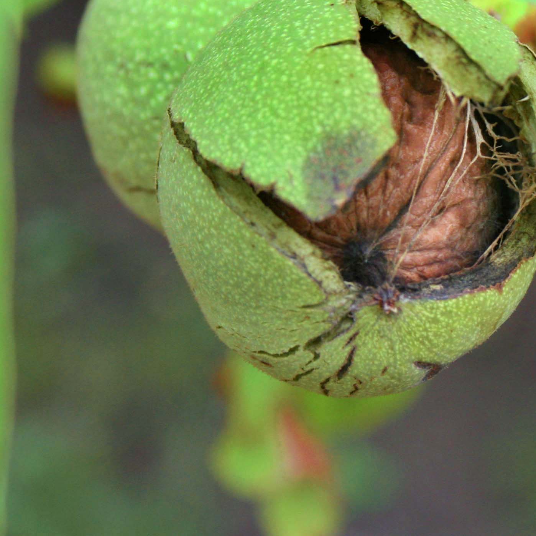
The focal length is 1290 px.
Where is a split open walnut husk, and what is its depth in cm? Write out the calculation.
Position in the image: (365, 181)
Edge pixels: (244, 355), (480, 12)
Apparent span = √((480 − 244)² + (355 − 12)²) = 416 px
Real span ≈ 4.4 cm
Depth = focal length × real span / apparent span = 1290 × 4.4 / 416 = 13.6 cm
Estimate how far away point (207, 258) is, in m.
0.134
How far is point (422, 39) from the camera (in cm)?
13.5
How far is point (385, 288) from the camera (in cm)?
13.3
